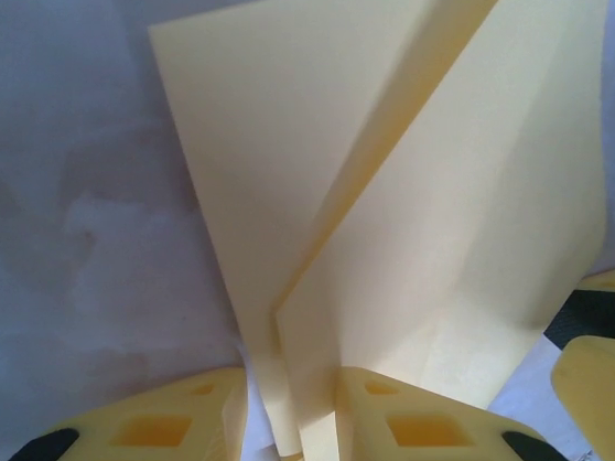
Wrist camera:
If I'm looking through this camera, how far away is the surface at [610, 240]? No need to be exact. about 13 cm
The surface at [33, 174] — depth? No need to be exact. about 6 cm
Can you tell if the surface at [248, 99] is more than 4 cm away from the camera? yes
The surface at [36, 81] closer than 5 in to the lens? yes
